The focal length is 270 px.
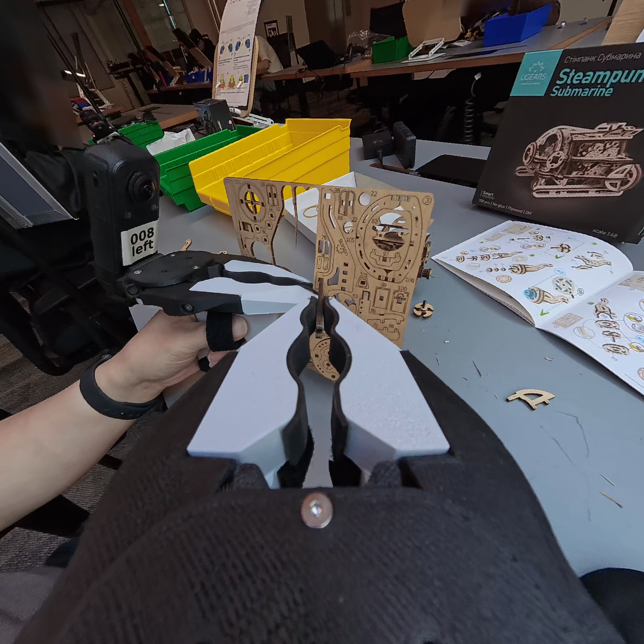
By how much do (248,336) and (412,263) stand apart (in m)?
0.138

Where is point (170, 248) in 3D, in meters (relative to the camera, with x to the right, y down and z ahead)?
(-0.310, -0.151, 0.552)

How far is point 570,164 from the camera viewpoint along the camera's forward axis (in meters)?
0.323

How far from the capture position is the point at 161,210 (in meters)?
0.715

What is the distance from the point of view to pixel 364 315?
195 mm

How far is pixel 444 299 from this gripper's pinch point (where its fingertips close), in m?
0.224

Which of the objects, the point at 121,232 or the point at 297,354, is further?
the point at 121,232

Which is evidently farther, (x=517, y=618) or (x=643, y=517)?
(x=643, y=517)

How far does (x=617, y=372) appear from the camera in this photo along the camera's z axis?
0.740 feet

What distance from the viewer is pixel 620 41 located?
0.987 feet

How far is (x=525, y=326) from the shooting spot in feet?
0.909

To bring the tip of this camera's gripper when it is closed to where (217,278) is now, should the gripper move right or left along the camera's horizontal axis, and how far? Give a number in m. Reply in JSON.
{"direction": "left", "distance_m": 0.081}

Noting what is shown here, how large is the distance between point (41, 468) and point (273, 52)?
4.674 metres

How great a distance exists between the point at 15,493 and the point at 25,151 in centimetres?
78.7

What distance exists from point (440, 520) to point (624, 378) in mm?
286

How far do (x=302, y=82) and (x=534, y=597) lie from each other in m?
3.417

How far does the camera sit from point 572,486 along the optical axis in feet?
0.613

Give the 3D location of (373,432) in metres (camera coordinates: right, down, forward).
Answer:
(0.013, 0.028, 0.068)

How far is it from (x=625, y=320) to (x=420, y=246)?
24.2 centimetres

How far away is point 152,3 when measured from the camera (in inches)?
191.35

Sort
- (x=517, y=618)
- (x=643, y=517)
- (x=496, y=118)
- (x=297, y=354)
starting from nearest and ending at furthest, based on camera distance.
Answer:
1. (x=517, y=618)
2. (x=297, y=354)
3. (x=643, y=517)
4. (x=496, y=118)

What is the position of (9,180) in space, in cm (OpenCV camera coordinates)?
(-54.8, -24.8, 47.4)

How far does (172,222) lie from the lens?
2.119 ft

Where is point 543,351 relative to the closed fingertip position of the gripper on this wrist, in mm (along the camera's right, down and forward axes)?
(211, 41, 103)

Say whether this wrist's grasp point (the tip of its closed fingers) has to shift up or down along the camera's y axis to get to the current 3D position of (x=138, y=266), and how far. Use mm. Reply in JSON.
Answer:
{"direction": "up", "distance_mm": 32}

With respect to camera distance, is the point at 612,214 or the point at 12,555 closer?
the point at 612,214

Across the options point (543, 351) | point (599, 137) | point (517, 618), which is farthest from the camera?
point (599, 137)
